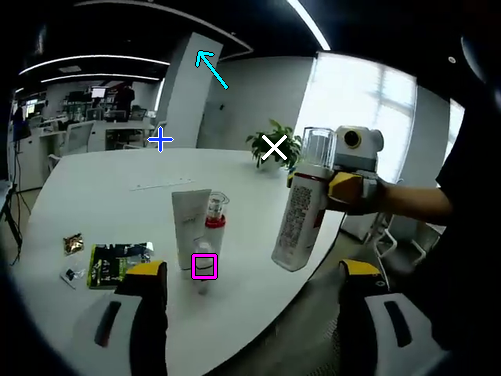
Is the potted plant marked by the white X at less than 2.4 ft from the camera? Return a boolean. false
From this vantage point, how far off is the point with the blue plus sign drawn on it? 8.4 ft
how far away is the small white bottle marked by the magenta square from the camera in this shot 0.7 ft
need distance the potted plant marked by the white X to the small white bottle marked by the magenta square 3.0 ft
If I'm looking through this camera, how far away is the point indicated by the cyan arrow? 7.2 ft
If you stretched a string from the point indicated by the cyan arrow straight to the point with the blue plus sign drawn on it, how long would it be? 5.9 ft
